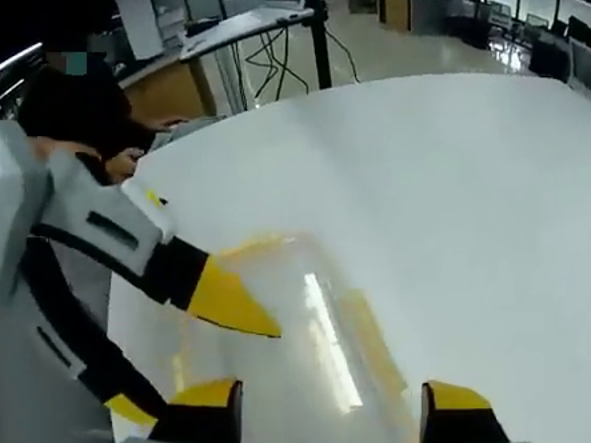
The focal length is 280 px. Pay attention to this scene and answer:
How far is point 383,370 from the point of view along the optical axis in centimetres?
17.7

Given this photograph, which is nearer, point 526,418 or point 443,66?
point 526,418

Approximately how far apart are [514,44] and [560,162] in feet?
14.676

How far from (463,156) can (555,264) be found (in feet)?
0.595

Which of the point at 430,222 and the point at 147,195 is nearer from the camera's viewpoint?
the point at 147,195

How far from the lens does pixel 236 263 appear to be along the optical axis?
0.266 m

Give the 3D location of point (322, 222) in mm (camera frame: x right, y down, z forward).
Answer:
(27, 1, 280)

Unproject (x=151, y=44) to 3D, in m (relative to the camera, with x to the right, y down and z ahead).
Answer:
(-0.975, -1.171, 1.399)

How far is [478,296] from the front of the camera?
0.639 ft

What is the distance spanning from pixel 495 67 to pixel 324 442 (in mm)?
3691

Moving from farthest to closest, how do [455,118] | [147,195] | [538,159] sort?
[455,118] > [538,159] > [147,195]

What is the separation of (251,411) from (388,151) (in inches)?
12.71

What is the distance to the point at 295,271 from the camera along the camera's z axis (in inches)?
9.74

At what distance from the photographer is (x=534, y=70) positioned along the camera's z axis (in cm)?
215.8

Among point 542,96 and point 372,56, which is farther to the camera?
point 372,56

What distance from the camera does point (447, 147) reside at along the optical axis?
32.7 centimetres

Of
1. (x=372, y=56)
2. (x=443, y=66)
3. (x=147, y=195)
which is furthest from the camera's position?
(x=372, y=56)

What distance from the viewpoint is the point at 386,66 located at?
93.00 inches

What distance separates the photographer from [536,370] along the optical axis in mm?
138

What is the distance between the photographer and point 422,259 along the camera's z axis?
23.0cm

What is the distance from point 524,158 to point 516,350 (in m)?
0.286

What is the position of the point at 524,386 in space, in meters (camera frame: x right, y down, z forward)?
(0.176, 0.126, 0.134)

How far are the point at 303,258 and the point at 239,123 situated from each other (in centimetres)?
30.4
